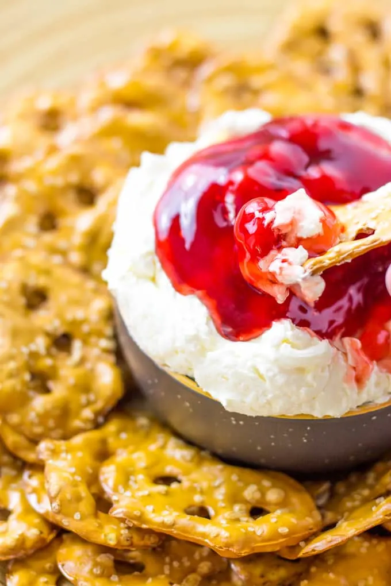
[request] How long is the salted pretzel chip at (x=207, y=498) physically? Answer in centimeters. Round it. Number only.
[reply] 5
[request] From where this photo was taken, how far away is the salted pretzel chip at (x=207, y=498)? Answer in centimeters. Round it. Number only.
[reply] 29
